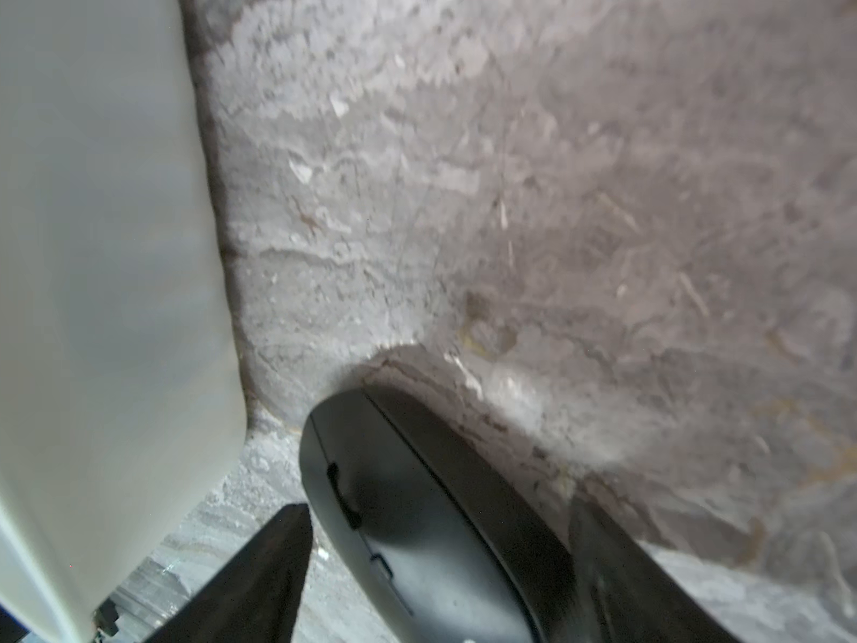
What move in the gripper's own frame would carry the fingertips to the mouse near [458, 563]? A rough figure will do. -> 3 mm right, 1 mm down and 10 mm back
